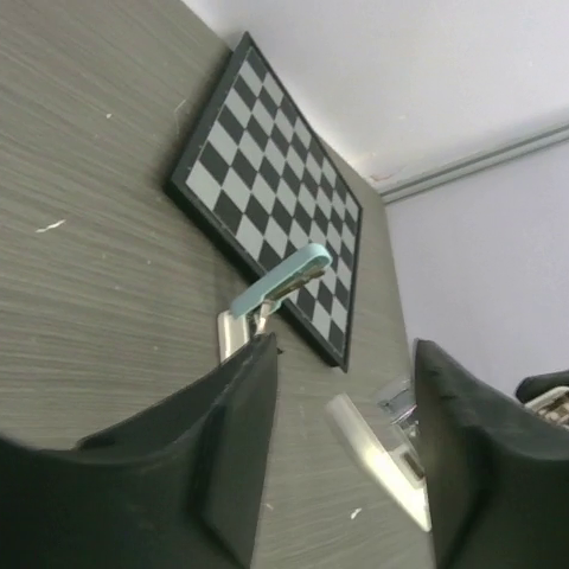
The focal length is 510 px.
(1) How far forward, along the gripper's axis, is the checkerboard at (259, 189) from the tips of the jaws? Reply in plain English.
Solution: Still 356mm.
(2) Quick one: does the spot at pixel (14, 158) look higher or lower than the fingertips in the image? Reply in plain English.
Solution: The spot at pixel (14, 158) is higher in the image.
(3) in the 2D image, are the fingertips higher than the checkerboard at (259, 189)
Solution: No.
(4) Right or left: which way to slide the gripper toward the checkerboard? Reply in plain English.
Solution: Should be left.
